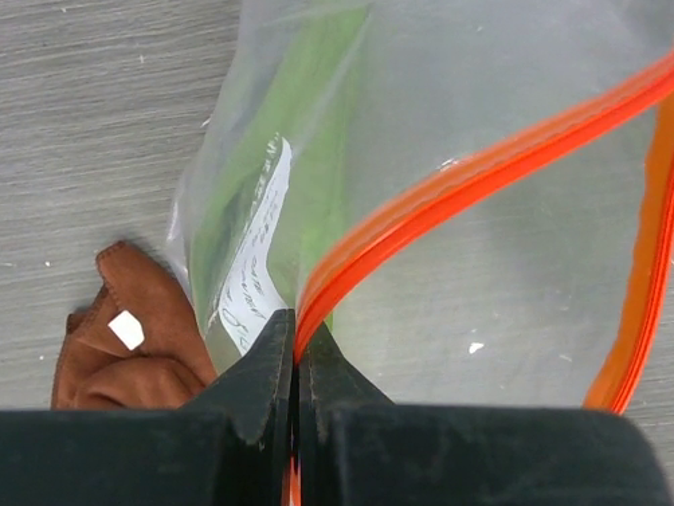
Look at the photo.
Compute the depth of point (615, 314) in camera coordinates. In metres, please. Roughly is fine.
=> 0.38 m
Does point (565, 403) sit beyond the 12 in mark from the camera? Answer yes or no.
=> Yes
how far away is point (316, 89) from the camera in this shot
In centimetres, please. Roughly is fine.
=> 33 cm
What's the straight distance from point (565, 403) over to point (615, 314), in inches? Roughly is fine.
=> 3 in
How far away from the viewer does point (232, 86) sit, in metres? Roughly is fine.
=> 0.33 m
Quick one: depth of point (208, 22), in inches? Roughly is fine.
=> 13 in
